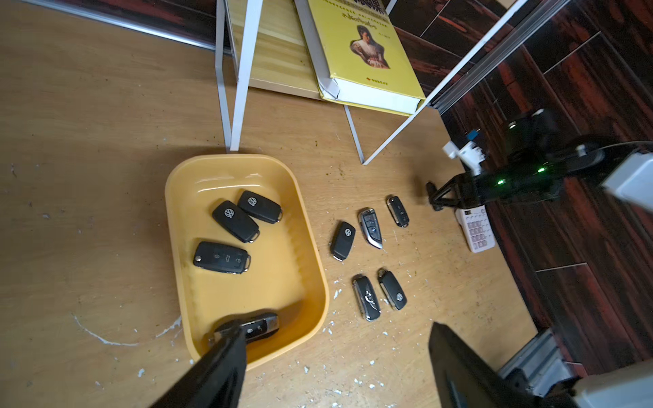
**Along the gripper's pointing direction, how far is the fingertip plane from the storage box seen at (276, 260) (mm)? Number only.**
221

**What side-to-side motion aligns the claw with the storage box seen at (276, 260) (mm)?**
left: 91

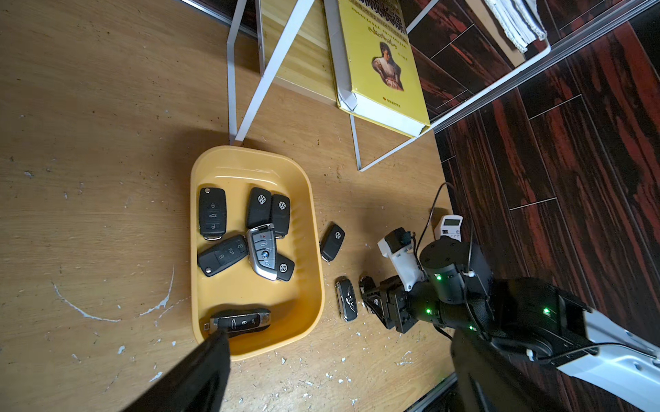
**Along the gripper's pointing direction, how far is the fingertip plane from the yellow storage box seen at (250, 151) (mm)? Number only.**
270

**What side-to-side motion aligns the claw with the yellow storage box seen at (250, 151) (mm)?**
left: 127

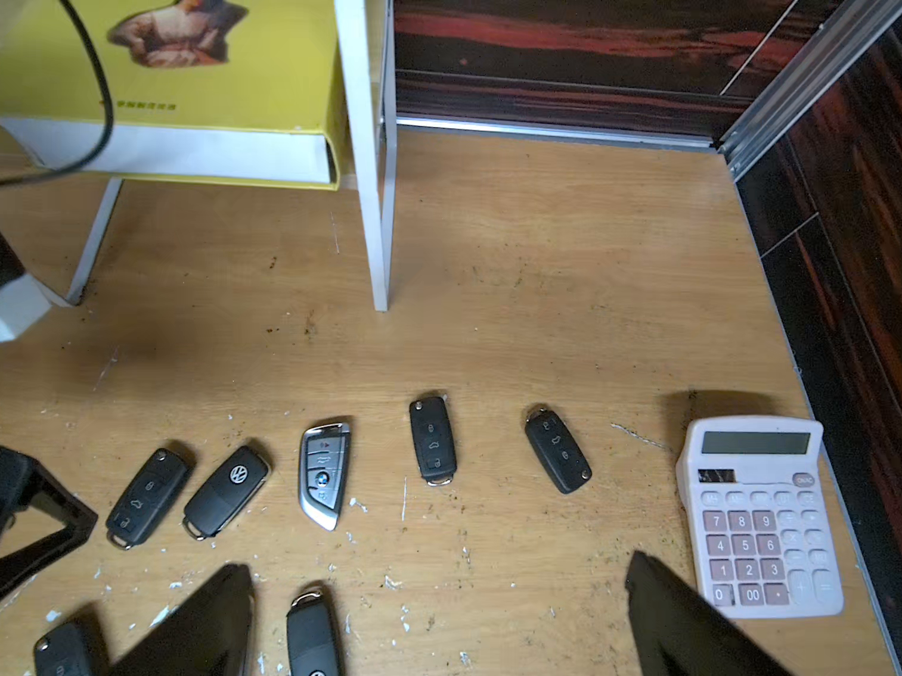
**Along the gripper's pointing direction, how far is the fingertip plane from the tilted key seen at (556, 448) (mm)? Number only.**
211

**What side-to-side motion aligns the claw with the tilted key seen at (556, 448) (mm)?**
right: 106

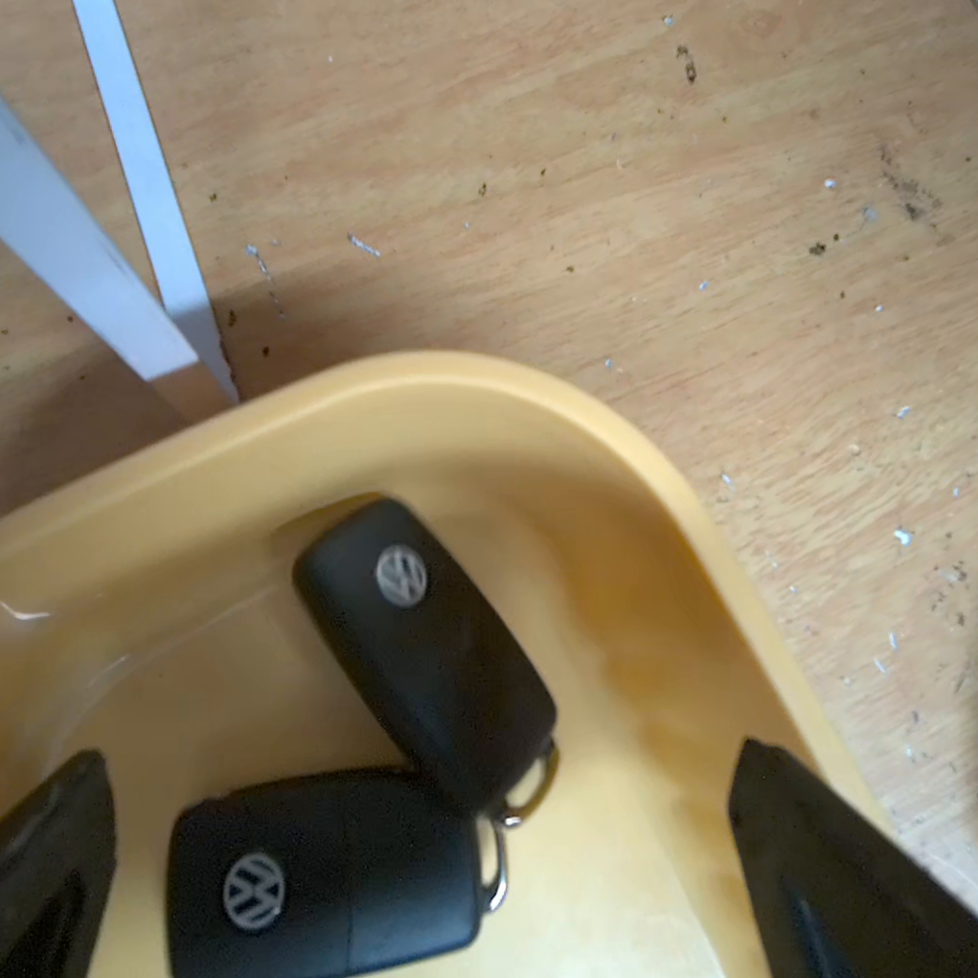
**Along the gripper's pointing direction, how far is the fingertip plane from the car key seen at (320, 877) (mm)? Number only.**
12

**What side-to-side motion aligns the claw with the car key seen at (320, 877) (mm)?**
left: 19

